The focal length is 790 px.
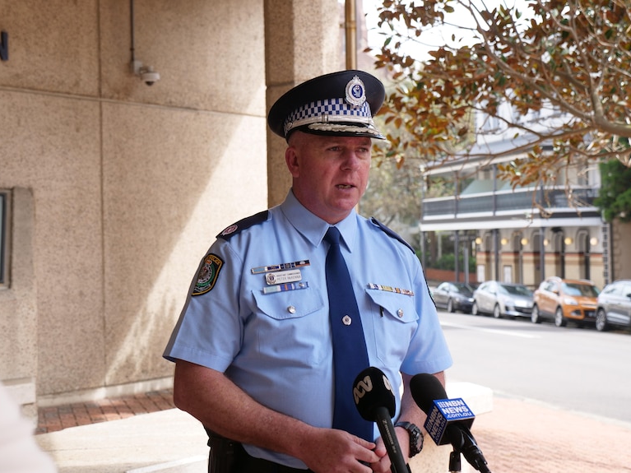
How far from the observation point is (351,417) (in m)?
2.27

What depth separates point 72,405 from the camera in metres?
7.85

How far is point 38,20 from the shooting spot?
7744 millimetres

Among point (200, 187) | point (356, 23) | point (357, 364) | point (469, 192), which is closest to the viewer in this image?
point (357, 364)

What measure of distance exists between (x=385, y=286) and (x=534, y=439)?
7859 millimetres

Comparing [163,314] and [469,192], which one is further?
[469,192]

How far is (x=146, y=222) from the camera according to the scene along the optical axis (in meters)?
8.52

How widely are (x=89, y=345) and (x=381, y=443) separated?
6469 mm

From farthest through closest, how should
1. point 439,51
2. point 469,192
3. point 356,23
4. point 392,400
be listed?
point 469,192 > point 439,51 > point 356,23 > point 392,400

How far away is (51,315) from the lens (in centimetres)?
783

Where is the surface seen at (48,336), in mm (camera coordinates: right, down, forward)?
(-2631, 991, 7807)

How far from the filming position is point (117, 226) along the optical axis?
830 cm

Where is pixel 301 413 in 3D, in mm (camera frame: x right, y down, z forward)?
(-40, 502, 2242)

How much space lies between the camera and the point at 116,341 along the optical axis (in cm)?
827

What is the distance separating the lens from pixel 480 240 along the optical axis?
148ft

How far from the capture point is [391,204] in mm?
55106

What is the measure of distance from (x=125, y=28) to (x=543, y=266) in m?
33.3

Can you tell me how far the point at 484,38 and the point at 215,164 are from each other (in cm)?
347

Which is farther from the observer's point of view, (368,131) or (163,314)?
(163,314)

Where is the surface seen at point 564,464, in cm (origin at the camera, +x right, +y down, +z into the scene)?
(264, 242, 837)

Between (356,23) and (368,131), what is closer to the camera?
(368,131)

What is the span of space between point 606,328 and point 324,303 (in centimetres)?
2338

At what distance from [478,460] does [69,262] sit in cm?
695
